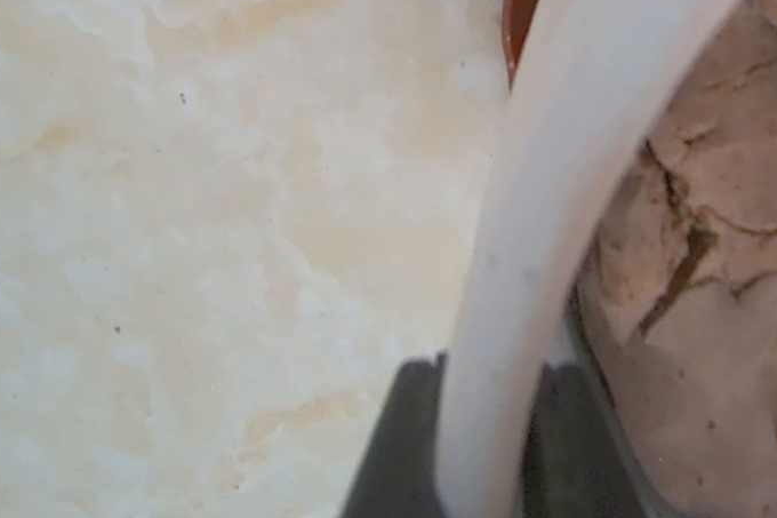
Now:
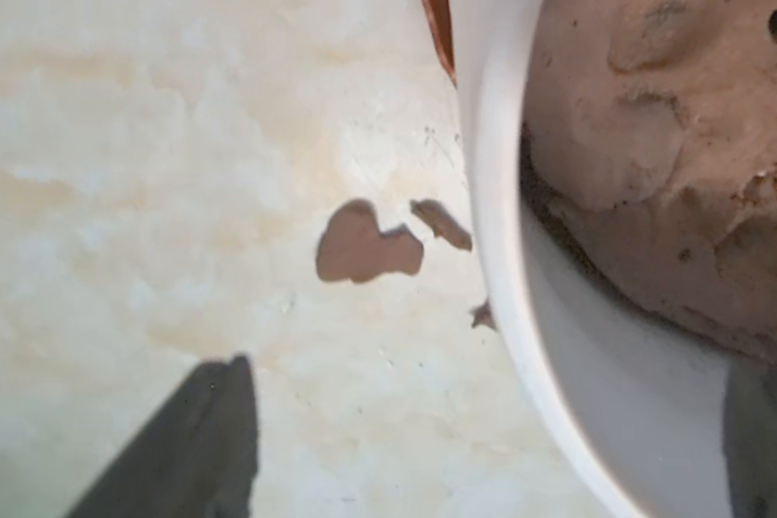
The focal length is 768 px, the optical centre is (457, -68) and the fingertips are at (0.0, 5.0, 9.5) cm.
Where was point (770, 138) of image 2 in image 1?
out of view
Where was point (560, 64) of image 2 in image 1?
[716, 478]
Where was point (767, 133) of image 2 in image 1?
out of view
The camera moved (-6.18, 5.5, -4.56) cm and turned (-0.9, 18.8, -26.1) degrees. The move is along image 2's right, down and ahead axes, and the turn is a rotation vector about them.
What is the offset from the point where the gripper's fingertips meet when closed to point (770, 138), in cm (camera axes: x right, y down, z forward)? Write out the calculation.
Same point in image 1: out of view, so can't triangulate
Depth ≈ 18.1 cm
Right of the camera ≈ 7.4 cm
Down from the camera ≈ 4.5 cm
Offset = (right, down, depth) - fingertips = (7.4, 4.5, 18.1) - (0.0, 5.0, 9.5) = (7.4, -0.5, 8.6) cm
If I closed now, would that point be between the fingertips? no
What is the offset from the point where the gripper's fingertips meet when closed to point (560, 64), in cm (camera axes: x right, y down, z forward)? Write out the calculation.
Same point in image 1: (716, 478)
Lens distortion: small
Corrected for the turn = (716, 478) rotated by (0.9, -18.8, 26.1) degrees = (206, 460)
Parallax in y = 460 - 64 = 396 px
Pixels from centre = 460 - (-68) = 528 px
Depth = (focal length · move down - pixels from centre · move ahead) / parallax = (768 · 5.5 - 528 · (-4.56)) / 396 = (4224 - (-2407.68)) / 396 = 6631.68 / 396 = 16.7 cm
Right of the camera ≈ 2.2 cm
Down from the camera ≈ 2.7 cm
Offset = (right, down, depth) - fingertips = (2.2, 2.7, 16.7) - (0.0, 5.0, 9.5) = (2.2, -2.3, 7.2) cm
If I closed now, would that point be between the fingertips? no
